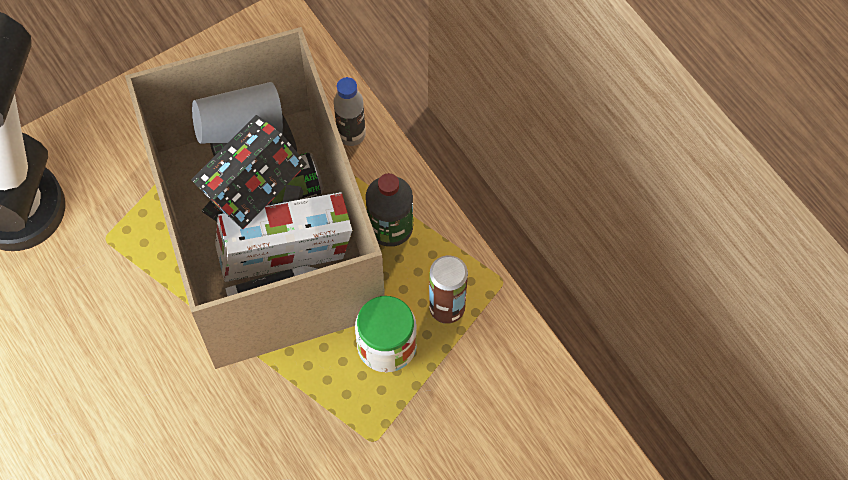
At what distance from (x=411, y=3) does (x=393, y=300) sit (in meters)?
1.301

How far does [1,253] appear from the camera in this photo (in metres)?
1.998

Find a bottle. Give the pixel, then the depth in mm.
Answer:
[390, 209], 1905 mm

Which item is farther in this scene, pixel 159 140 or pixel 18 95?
pixel 18 95

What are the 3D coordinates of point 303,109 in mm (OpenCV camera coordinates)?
(-191, -206, 2095)

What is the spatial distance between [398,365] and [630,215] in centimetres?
55.0

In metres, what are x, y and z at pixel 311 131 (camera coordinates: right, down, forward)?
(-0.177, -0.171, 2.083)

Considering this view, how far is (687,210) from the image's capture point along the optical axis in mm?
2019

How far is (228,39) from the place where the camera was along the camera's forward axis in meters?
2.161

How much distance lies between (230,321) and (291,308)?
0.086m

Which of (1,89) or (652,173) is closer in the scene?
(1,89)

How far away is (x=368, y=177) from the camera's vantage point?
2053 millimetres

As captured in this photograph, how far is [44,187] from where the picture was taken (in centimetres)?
200.6

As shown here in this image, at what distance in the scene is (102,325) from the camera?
6.394 feet

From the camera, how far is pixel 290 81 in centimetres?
201.1

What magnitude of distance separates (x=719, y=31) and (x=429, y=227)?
1244 millimetres

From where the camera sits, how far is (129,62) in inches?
115.58

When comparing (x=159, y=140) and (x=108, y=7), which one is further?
(x=108, y=7)
